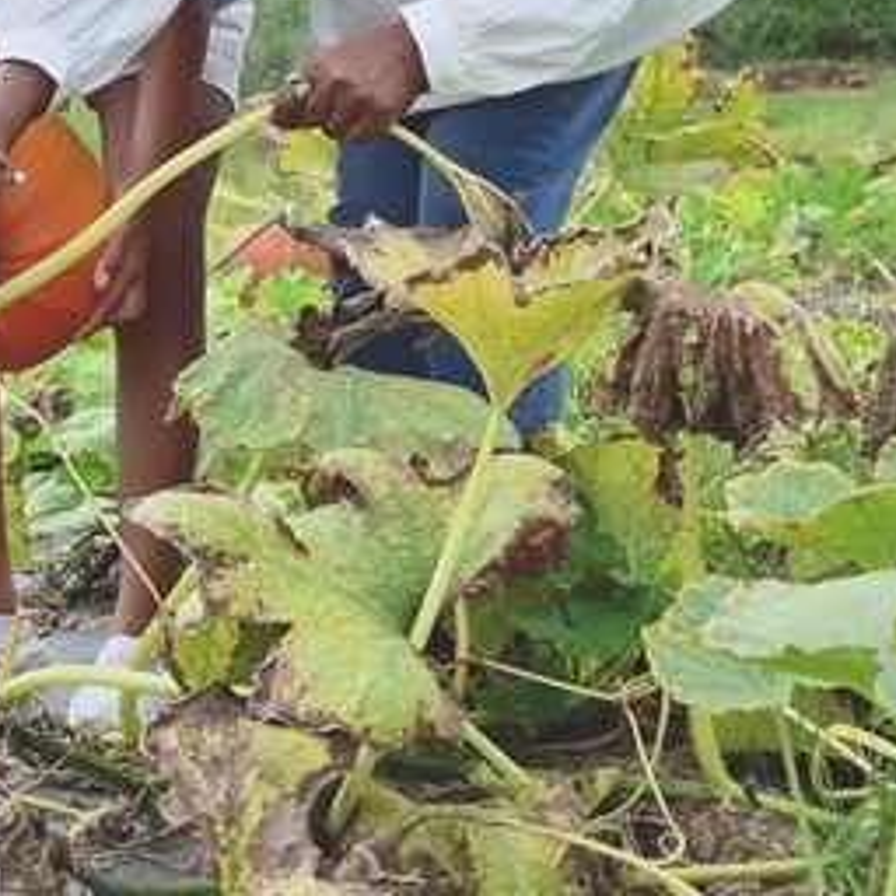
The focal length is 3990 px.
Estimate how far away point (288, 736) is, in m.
3.75
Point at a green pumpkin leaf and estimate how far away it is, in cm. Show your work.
Position in the image: (355, 579)
Edges: (211, 603), (568, 526)
Span in the image = √((568 - 211)² + (603 - 526)²) = 365 px
Actual span ≈ 35.6 cm
Distance = focal length · actual span / span in the image = 3990 · 35.6 / 365 = 389.2 cm
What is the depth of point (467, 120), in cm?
505.0
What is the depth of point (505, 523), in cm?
400.6
